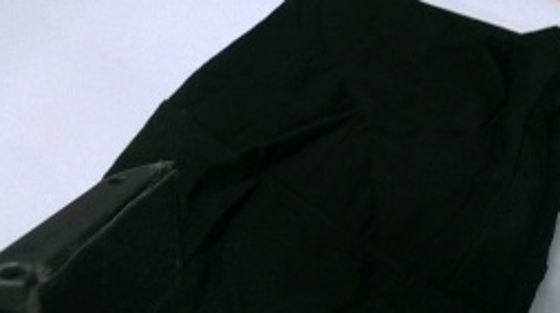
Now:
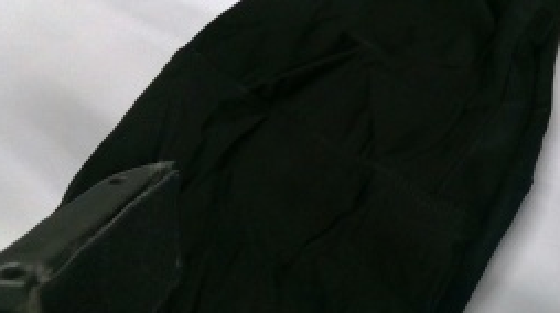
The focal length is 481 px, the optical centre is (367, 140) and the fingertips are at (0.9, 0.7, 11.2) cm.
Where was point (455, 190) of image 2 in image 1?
[466, 284]
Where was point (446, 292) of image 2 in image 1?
out of view
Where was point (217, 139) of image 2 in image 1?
[206, 211]
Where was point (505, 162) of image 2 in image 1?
[519, 251]
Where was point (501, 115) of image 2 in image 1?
[514, 192]
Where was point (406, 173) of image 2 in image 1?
[413, 261]
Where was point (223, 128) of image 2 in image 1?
[213, 198]
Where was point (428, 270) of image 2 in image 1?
out of view
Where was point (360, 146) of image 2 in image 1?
[361, 226]
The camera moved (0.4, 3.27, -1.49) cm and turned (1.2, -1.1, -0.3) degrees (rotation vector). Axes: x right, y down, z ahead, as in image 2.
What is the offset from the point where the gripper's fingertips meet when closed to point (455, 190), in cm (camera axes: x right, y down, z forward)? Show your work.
Match in image 1: (466, 284)
Lens distortion: small
With the camera's turn undone = (466, 284) rotated by (-1.2, 1.1, 0.3) degrees = (476, 296)
Shift in y = 296 − 190 = 106 px
Pixels from centre = 296 − 140 = 156 px
Depth = (focal length × move down − pixels from centre × move ahead) / shift = (481 × 3.27 − 156 × (-1.49)) / 106 = (1572.87 − (-232.44)) / 106 = 1805.31 / 106 = 17.0 cm
Right of the camera = (x − centre x) × depth / focal length = (455 − 367) × 17.0 / 481 = 3.1 cm
Down from the camera = (y − centre y) × depth / focal length = (190 − 140) × 17.0 / 481 = 1.8 cm
From the fingertips = (right, down, depth) − fingertips = (3.1, 1.8, 17.0) − (0.9, 0.7, 11.2) = (2.2, 1.1, 5.8) cm
Would the fingertips close on that exact spot? no
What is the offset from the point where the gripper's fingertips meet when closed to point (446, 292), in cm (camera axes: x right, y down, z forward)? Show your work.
Match in image 1: out of view, so can't triangulate
Depth ≈ 15.9 cm
Right of the camera = (x − centre x) × depth / focal length = (446 − 367) × 15.9 / 481 = 2.6 cm
Down from the camera = (y − centre y) × depth / focal length = (292 − 140) × 15.9 / 481 = 5.0 cm
From the fingertips = (right, down, depth) − fingertips = (2.6, 5.0, 15.9) − (0.9, 0.7, 11.2) = (1.7, 4.3, 4.7) cm
Would the fingertips close on that exact spot? no
